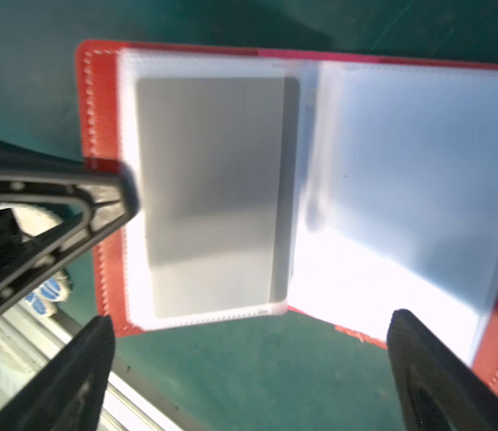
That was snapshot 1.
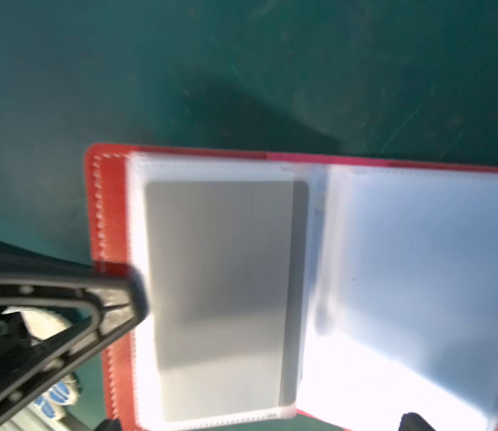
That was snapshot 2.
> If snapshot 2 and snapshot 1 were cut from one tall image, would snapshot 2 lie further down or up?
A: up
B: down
A: up
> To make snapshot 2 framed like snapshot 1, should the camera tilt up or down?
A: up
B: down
B: down
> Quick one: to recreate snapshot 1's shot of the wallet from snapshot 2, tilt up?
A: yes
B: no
B: no
